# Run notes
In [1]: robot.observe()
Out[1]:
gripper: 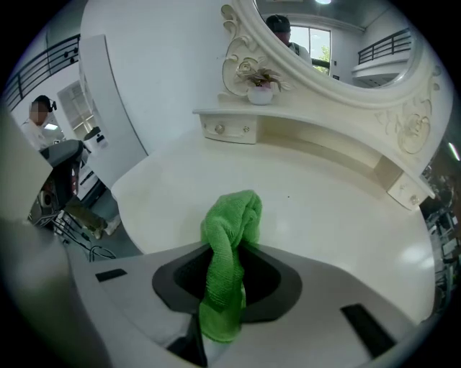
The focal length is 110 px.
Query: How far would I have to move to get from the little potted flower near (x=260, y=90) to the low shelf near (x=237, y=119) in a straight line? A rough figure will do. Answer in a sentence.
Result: The 3D distance between the little potted flower near (x=260, y=90) and the low shelf near (x=237, y=119) comes to 9 cm.
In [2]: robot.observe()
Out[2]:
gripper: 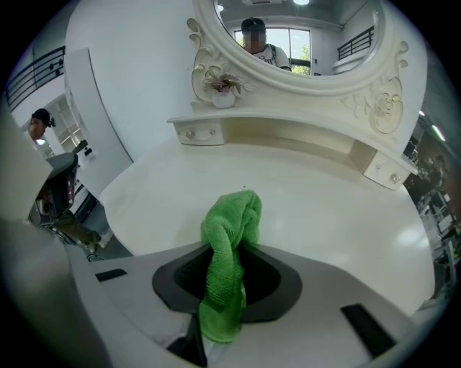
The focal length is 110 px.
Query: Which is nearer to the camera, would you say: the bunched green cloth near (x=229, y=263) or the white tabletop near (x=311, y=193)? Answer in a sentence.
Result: Of the white tabletop near (x=311, y=193) and the bunched green cloth near (x=229, y=263), the one nearer the lens is the bunched green cloth.
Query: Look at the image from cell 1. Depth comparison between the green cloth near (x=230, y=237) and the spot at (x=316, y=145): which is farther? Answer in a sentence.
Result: Of the green cloth near (x=230, y=237) and the spot at (x=316, y=145), the more remote from the camera is the spot at (x=316, y=145).
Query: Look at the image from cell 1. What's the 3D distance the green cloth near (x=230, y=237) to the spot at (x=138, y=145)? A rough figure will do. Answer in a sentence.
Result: Between the green cloth near (x=230, y=237) and the spot at (x=138, y=145), the distance is 142 cm.
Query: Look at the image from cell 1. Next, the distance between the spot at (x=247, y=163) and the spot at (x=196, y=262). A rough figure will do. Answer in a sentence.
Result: In the real scene, the spot at (x=247, y=163) and the spot at (x=196, y=262) are separated by 19 cm, point to point.
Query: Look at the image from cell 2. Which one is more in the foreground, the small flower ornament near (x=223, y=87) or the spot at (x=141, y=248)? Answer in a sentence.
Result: Of the small flower ornament near (x=223, y=87) and the spot at (x=141, y=248), the shallower in depth is the spot at (x=141, y=248).
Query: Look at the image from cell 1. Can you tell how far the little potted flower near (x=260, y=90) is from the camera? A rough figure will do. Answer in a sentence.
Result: The range from the camera to the little potted flower near (x=260, y=90) is 19 cm.
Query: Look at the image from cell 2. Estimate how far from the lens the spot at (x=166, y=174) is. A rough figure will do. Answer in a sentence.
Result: The depth of the spot at (x=166, y=174) is 23 cm.
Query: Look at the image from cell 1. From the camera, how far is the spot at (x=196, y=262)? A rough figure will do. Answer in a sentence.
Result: Relative to the camera, the spot at (x=196, y=262) sits at a depth of 7 cm.
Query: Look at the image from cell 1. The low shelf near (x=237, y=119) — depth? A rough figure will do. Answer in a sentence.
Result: From the look of it, the low shelf near (x=237, y=119) is 23 cm from the camera.
